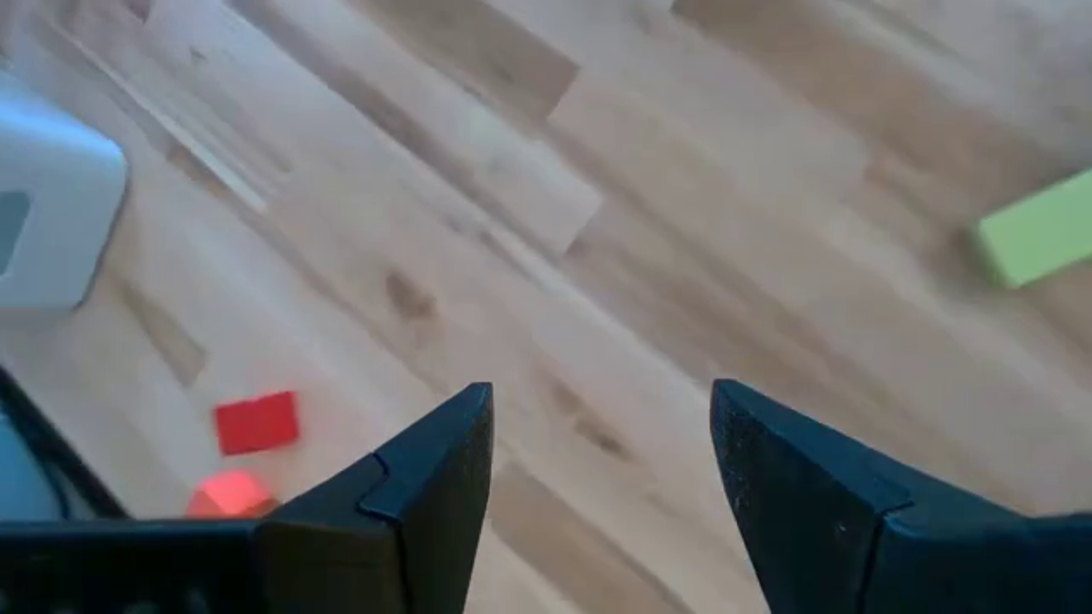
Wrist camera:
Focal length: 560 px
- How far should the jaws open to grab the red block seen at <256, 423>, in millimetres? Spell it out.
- thirty millimetres
